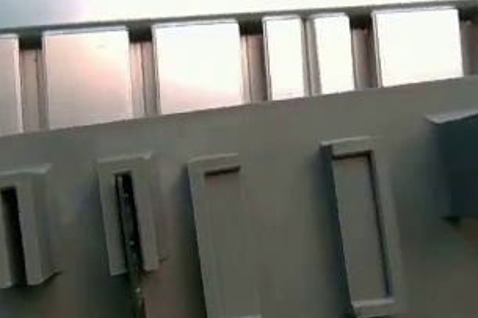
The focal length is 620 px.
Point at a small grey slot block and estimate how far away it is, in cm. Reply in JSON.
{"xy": [367, 242], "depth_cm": 20.3}
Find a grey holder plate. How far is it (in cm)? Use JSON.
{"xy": [318, 303], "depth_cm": 21.2}
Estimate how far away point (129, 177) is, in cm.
19.1
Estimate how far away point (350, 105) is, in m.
0.214
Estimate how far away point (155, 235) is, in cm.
19.7
